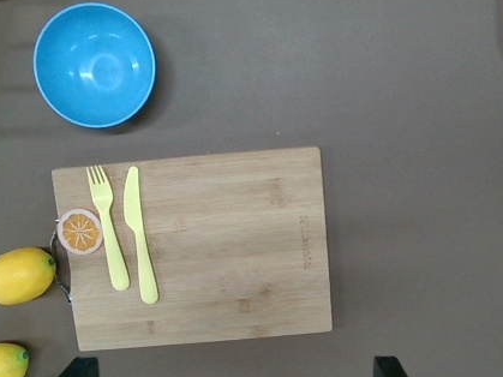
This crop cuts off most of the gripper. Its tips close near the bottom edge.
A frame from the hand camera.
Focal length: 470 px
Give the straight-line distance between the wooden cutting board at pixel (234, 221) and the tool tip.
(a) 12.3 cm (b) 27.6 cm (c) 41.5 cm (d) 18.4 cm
(c) 41.5 cm
